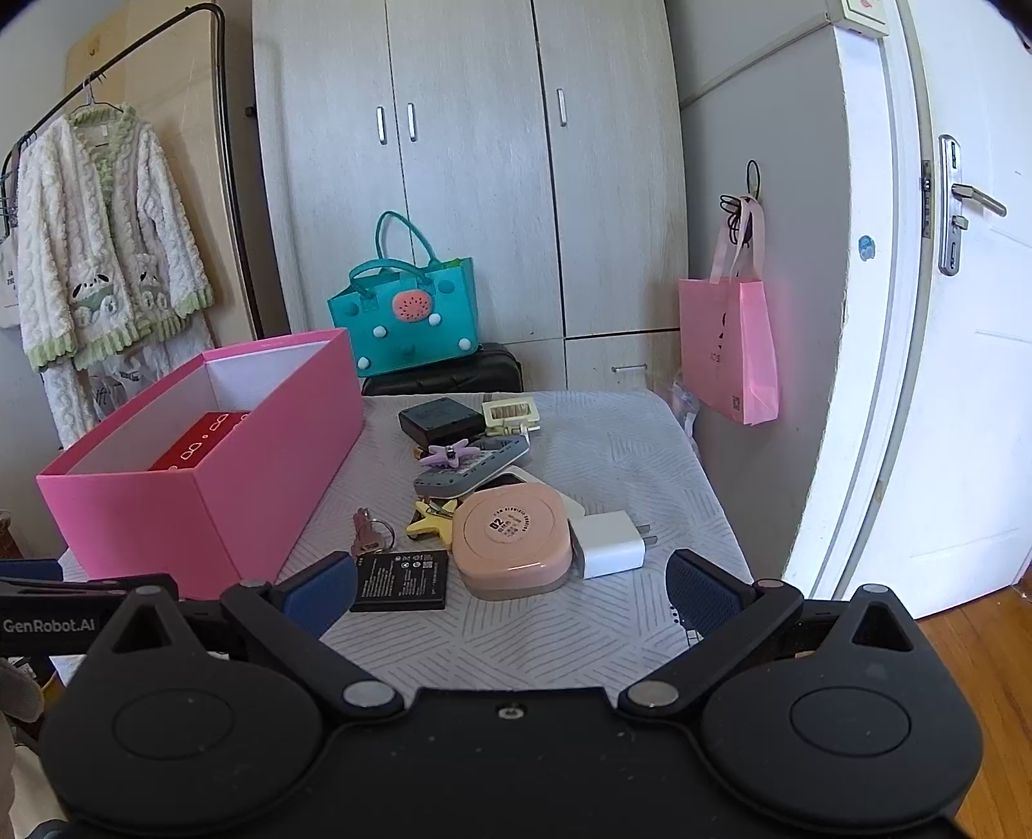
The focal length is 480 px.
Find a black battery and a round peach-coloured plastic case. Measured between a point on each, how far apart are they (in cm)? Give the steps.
Black battery: at (410, 581), depth ≈ 29.0 cm
Round peach-coloured plastic case: at (510, 540), depth ≈ 28.0 cm
Offset across the image ≈ 6.9 cm
Depth offset = 29.0 − 28.0 = 1.0 cm
Straight-line distance = √(offset across the image² + depth offset²) = √(6.9² + 1.0²) = 7.0 cm
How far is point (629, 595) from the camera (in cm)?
27.3
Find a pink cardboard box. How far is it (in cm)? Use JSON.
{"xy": [220, 523], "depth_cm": 24.6}
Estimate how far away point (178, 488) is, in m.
0.230
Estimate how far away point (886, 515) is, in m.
0.684
